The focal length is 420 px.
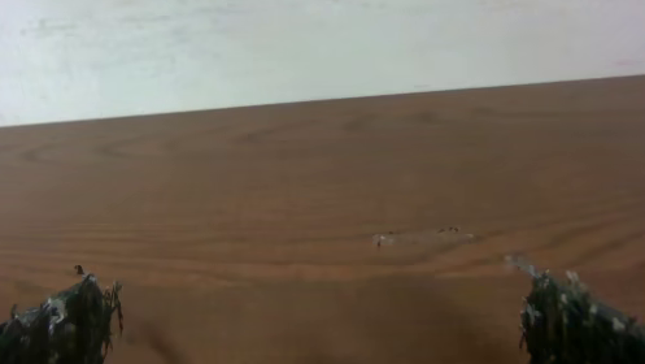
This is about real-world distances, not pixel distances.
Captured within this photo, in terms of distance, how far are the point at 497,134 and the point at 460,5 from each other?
183 mm

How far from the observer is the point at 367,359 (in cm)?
27.2

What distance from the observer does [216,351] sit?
285mm

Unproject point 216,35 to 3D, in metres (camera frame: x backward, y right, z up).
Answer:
(-0.567, -0.147, 0.202)

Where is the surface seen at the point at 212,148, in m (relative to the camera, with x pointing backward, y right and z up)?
(-0.525, -0.139, 0.042)

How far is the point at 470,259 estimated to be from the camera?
0.33 metres

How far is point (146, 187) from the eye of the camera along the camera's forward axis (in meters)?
0.46

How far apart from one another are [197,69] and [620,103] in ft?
1.82

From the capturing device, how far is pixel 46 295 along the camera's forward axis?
33.9 centimetres

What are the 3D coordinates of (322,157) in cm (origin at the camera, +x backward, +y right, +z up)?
(-48.3, 0.0, 2.8)

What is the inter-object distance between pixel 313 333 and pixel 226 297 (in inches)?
2.99

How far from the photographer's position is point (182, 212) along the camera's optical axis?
0.42 metres

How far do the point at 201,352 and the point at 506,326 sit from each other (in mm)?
203

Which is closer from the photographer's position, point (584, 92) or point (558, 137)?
point (558, 137)

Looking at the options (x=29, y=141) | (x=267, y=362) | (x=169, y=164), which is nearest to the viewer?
(x=267, y=362)

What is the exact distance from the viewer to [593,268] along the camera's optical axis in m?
0.32

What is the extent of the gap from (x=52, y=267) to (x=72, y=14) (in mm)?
375

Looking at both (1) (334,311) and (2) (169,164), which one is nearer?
(1) (334,311)

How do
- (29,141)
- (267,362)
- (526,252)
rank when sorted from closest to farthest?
(267,362) < (526,252) < (29,141)

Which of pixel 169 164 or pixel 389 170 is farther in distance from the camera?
pixel 169 164

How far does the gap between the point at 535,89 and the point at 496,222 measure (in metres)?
0.31

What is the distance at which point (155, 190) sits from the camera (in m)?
0.46

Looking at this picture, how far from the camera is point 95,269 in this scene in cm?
35.9
